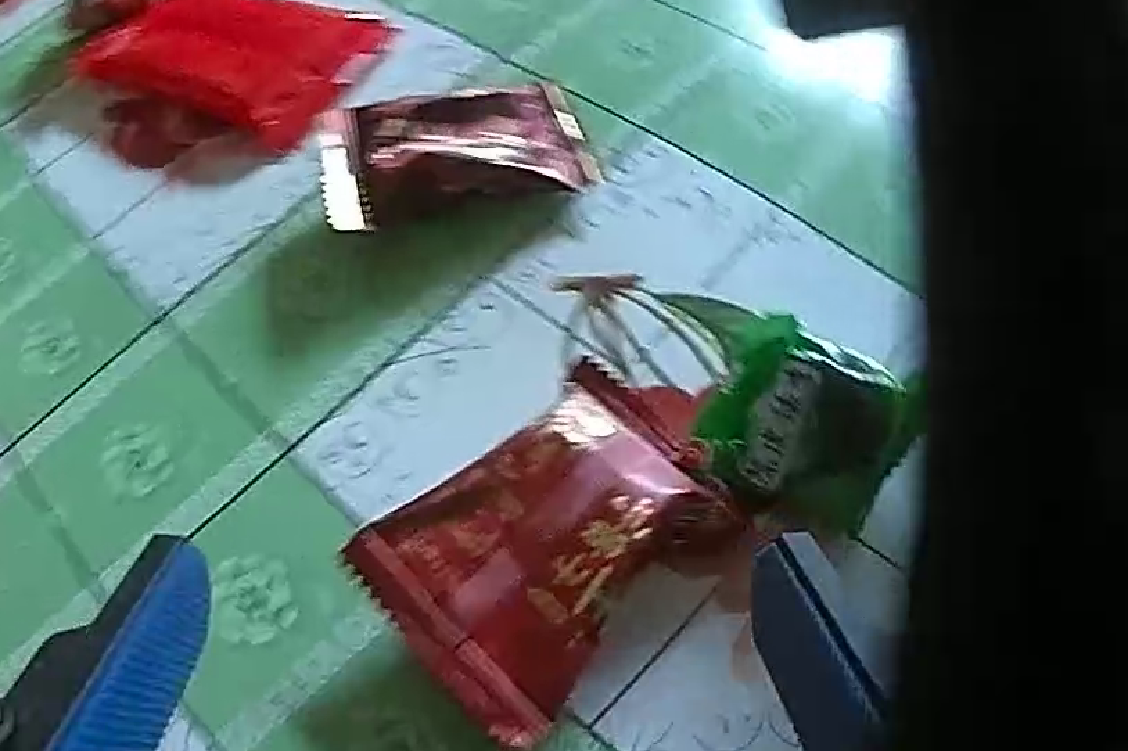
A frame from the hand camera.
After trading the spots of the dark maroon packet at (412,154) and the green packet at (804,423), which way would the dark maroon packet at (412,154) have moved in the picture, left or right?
Right.
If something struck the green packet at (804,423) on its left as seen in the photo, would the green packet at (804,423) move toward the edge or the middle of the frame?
The edge.
